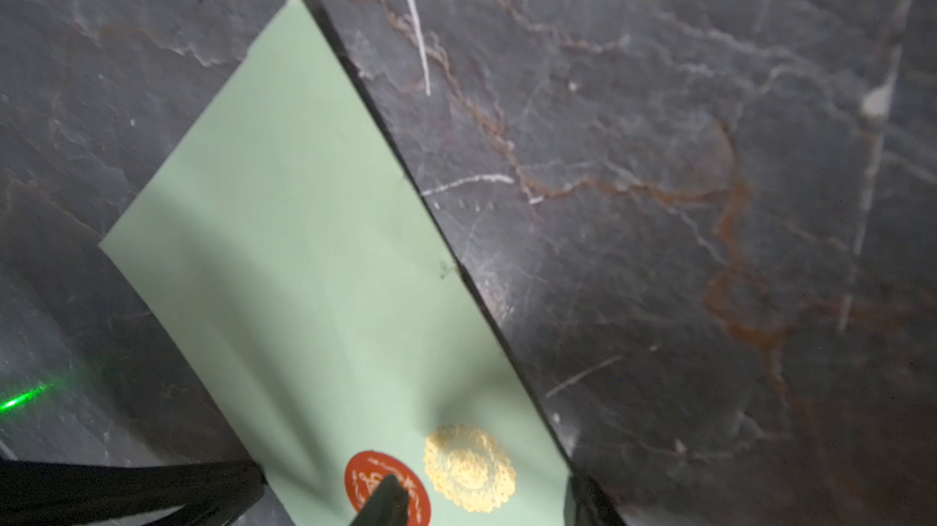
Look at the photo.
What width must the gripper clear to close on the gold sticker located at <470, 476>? 0.025 meters.
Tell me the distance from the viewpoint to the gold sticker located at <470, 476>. 0.105 meters.
